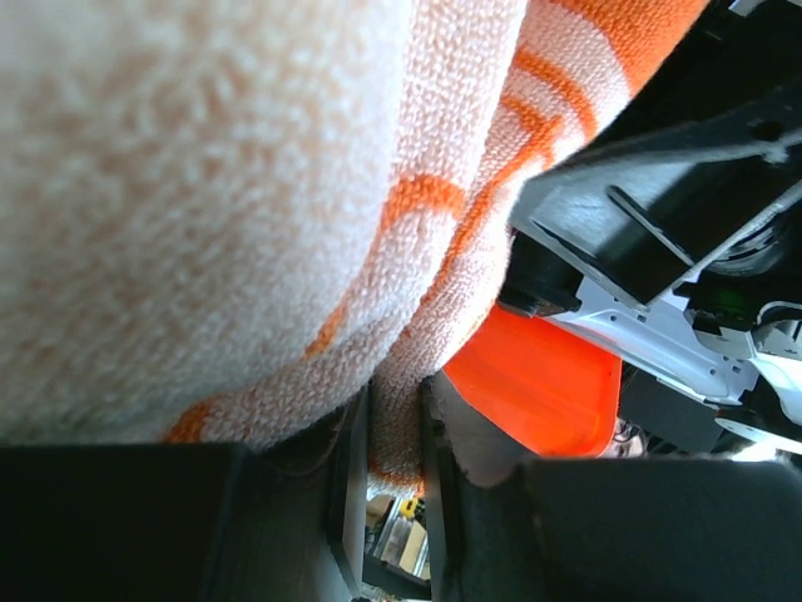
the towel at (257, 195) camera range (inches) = 2.7
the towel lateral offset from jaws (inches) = left 0.7
